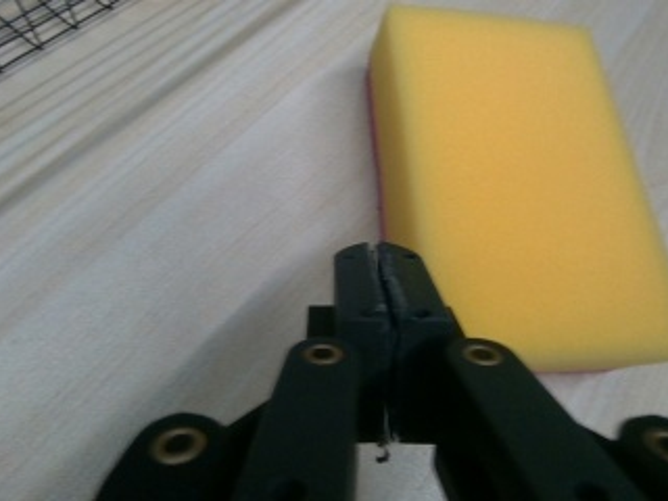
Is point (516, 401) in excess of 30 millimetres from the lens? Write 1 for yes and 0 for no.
1
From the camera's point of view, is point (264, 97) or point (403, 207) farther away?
point (264, 97)
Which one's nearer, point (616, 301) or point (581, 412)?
point (616, 301)
